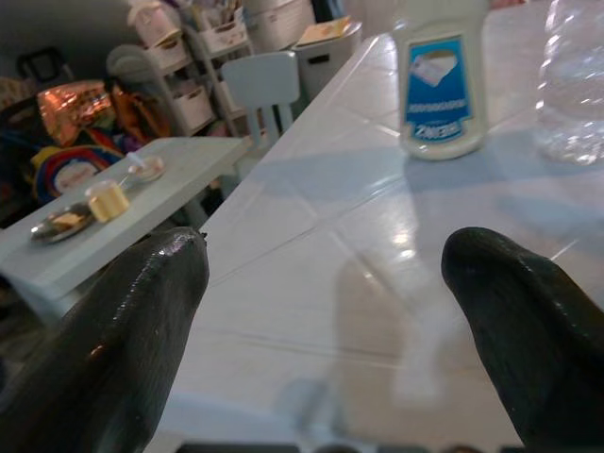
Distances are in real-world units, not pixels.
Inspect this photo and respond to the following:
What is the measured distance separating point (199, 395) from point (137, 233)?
0.846 m

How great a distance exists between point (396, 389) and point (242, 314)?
0.088 m

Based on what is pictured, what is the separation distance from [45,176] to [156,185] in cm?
47.9

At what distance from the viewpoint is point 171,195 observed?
0.996 m

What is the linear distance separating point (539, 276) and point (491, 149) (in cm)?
22.7

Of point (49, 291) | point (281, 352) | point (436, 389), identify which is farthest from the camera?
point (49, 291)

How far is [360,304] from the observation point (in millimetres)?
187

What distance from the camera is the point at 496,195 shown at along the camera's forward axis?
22.8cm

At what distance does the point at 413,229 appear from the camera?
0.728 feet

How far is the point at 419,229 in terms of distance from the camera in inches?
8.68

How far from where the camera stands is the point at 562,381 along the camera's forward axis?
0.062m

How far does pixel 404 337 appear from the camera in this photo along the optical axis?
0.166 metres

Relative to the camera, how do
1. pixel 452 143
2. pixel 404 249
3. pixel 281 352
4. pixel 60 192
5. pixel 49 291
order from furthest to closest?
pixel 60 192, pixel 49 291, pixel 452 143, pixel 404 249, pixel 281 352

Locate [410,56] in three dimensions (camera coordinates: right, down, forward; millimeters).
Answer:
(66, -106, 240)

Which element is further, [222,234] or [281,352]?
[222,234]

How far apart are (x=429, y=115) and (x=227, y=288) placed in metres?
0.172

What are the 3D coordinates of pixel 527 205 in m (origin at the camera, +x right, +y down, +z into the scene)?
(0.124, -0.012, 0.214)

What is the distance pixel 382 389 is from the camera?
0.150 metres

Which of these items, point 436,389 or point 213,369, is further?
point 213,369

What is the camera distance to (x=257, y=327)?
19.2 centimetres

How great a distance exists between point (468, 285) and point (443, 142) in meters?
0.194

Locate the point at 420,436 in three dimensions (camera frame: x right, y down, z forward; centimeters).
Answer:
(4.0, 7.3, 13.3)

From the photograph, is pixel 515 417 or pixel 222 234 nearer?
pixel 515 417
